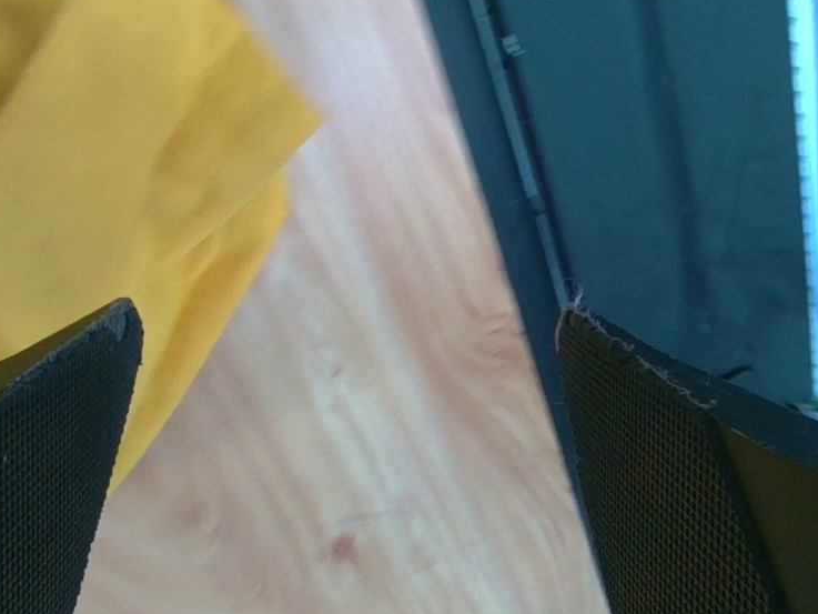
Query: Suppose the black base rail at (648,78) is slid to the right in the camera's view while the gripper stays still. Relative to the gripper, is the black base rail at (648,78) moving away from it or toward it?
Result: away from it
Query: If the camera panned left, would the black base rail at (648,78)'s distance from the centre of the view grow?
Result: yes
